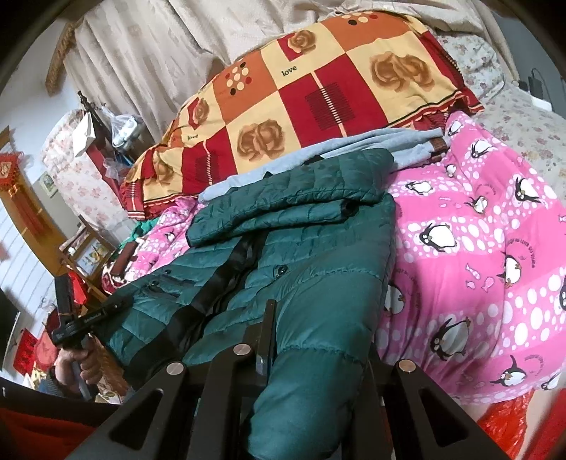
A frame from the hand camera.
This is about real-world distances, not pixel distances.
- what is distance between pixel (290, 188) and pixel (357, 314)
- That's roughly 27 cm.
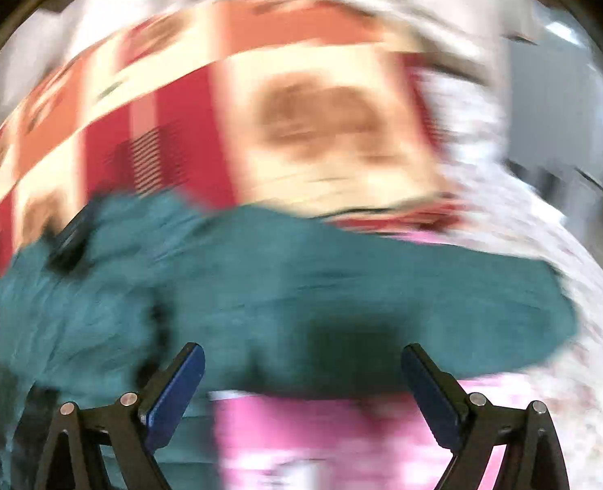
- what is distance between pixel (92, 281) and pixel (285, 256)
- That's roughly 27 cm.
